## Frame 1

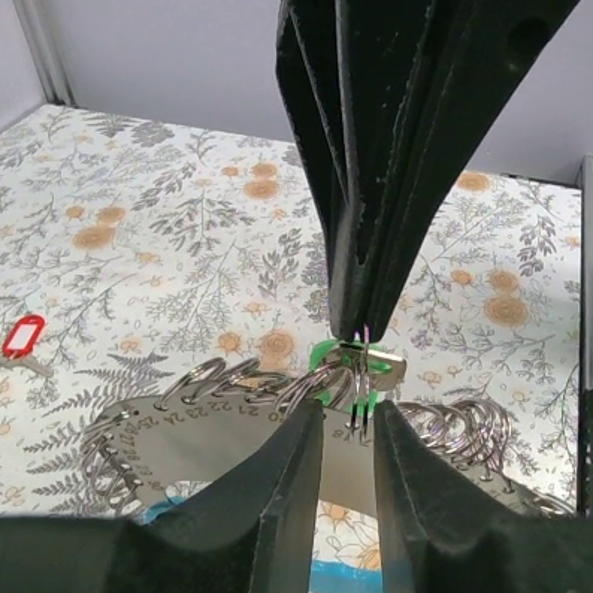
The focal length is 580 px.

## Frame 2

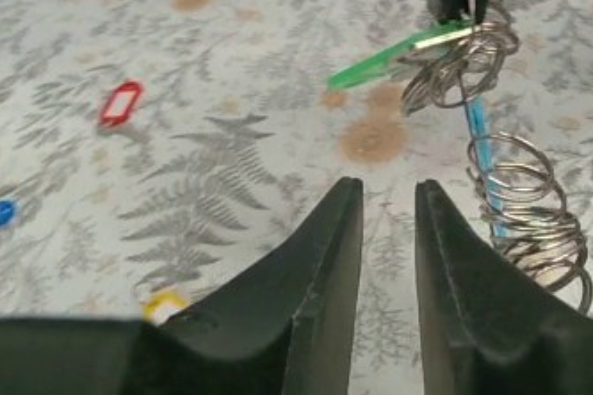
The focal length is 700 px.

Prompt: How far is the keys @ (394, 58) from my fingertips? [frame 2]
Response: 1.4 in

